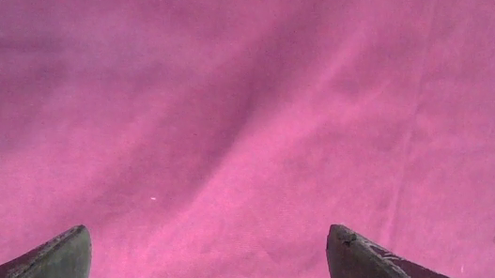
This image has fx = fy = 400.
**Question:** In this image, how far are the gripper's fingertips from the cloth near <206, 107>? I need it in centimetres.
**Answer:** 9.1

